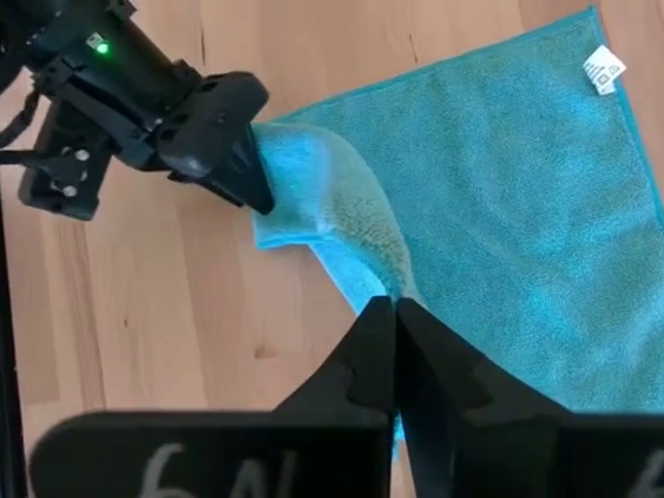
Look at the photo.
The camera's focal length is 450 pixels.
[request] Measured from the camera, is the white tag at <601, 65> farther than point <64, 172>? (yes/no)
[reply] yes
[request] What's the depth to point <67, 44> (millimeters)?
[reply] 218 mm
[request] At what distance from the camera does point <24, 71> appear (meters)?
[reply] 0.436 m
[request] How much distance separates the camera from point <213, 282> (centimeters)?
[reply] 36.0 cm
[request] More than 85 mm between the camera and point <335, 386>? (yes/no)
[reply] no
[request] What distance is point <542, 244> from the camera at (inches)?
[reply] 11.3 in
